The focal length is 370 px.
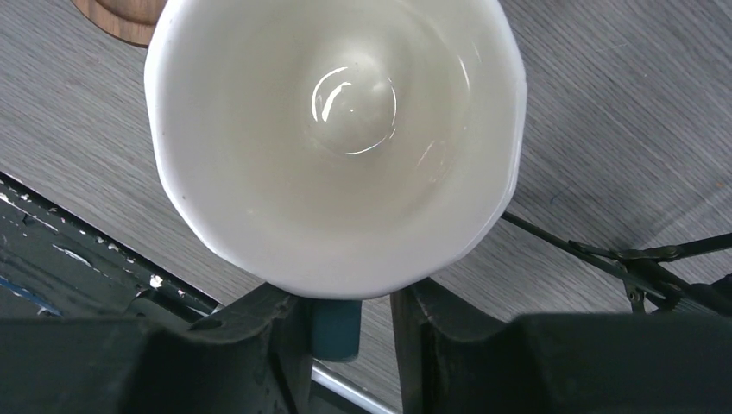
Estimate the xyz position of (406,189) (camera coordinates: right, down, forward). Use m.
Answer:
(0.012, -0.006, 0.097)

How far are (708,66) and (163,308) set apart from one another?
0.325 metres

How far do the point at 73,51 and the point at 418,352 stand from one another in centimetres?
21.9

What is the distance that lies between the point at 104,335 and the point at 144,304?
0.226 metres

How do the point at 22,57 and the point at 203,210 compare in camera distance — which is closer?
the point at 203,210

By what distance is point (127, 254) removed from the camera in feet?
0.728

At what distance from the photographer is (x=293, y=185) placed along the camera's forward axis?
0.097 m

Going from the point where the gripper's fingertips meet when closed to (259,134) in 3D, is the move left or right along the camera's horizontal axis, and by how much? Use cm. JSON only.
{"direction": "left", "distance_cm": 2.3}

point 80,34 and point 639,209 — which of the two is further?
point 639,209

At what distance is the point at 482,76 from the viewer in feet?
0.264

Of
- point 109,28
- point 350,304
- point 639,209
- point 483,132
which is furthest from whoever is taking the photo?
point 639,209

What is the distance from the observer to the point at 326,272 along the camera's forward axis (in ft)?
0.299

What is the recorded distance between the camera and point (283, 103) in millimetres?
98

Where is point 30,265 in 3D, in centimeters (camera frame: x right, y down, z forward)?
(-20.0, 3.2, 22.4)

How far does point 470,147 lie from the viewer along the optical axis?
8.6cm

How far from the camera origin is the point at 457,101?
0.284ft

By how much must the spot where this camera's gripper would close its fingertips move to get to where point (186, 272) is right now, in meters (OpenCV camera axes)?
(-0.104, 0.019, 0.076)

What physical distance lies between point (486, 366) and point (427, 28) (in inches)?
2.85

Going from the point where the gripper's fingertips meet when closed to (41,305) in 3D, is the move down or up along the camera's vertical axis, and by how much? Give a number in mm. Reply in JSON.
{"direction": "down", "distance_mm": 40}

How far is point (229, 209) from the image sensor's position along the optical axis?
8.7cm

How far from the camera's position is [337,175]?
0.104 meters

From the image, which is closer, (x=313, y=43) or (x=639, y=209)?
(x=313, y=43)

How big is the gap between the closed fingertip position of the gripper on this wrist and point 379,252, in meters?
0.059

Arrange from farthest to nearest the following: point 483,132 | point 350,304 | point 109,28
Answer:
point 109,28 → point 350,304 → point 483,132

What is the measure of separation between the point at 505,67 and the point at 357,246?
0.170ft

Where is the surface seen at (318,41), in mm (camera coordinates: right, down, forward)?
(-11, -44, 97)
